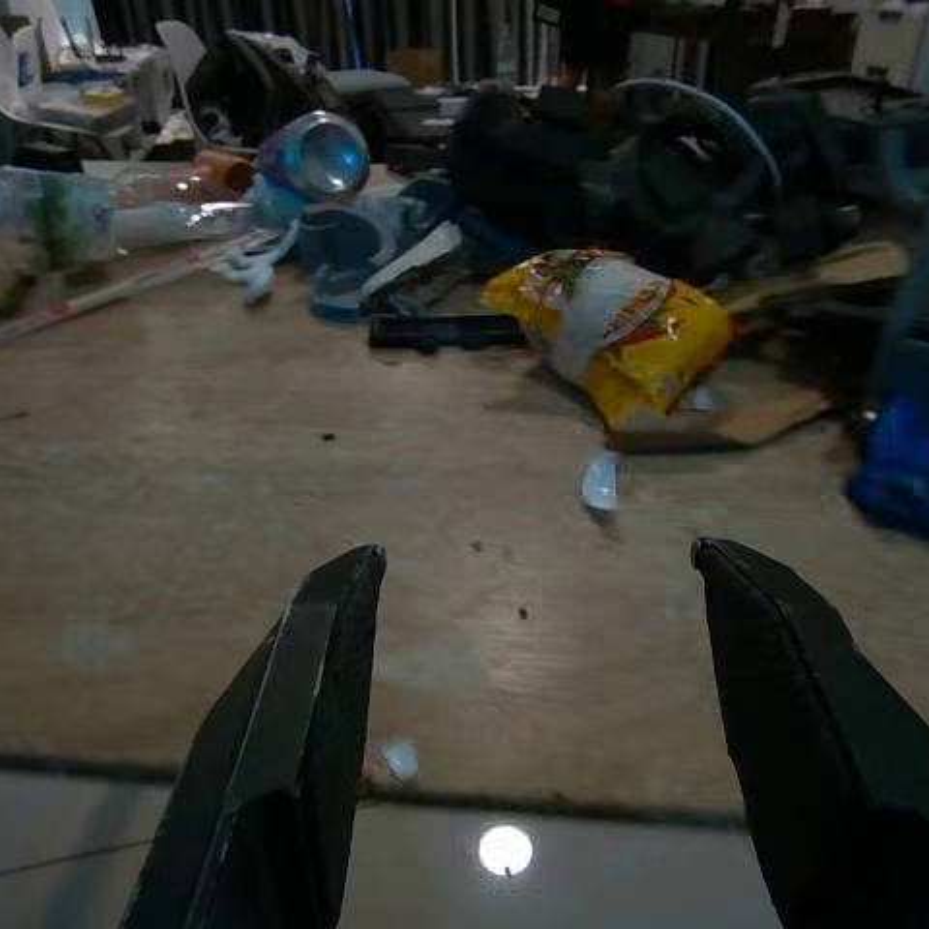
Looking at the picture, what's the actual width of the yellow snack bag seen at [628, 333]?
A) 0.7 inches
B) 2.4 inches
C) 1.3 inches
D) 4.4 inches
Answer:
B)
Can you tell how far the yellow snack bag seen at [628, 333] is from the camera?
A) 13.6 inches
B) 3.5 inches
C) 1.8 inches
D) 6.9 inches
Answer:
A)
